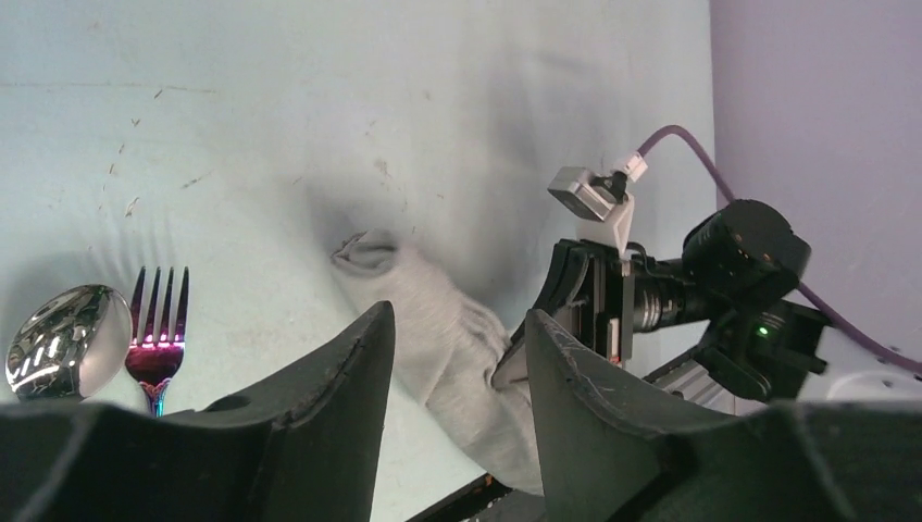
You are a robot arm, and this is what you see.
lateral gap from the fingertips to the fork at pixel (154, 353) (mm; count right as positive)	-160
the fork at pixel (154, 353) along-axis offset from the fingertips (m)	0.04
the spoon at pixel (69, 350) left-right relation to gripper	left
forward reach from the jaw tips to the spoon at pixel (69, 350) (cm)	2
